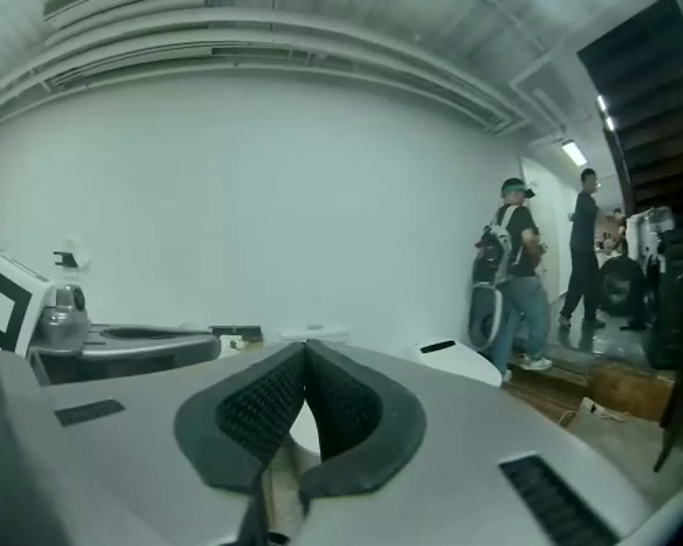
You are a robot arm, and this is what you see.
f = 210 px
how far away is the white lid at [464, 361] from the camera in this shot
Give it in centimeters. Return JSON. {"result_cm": 119}
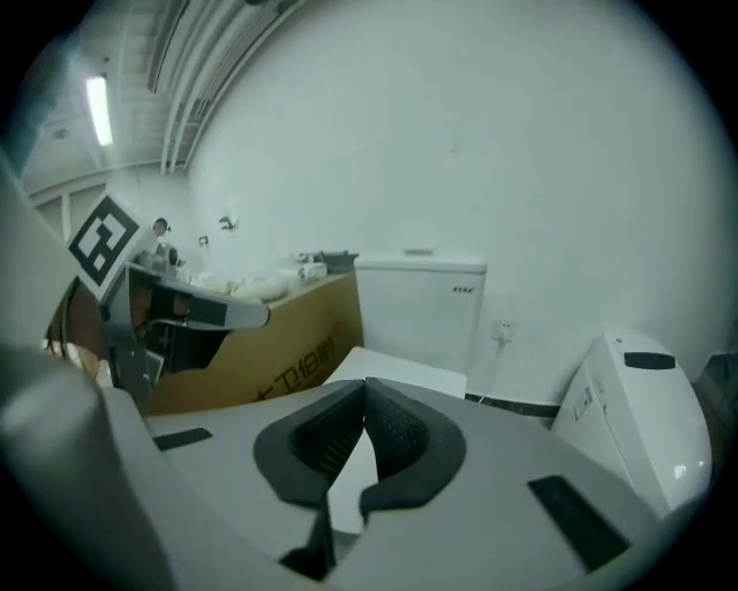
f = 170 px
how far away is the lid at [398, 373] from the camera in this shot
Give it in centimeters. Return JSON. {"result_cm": 45}
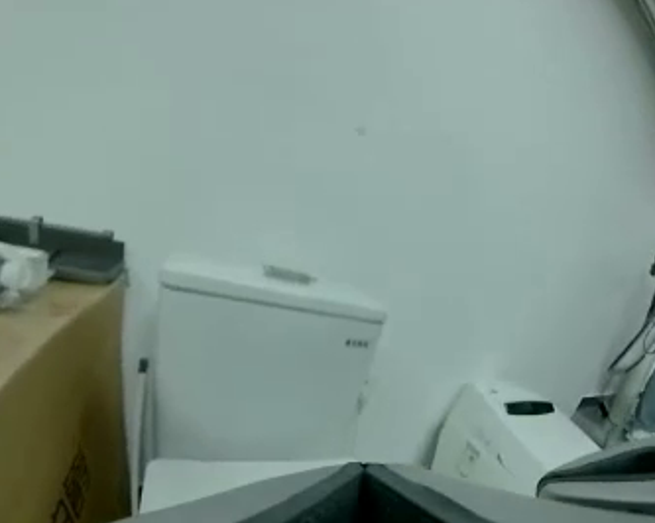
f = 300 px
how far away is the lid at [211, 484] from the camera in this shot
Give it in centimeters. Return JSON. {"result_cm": 34}
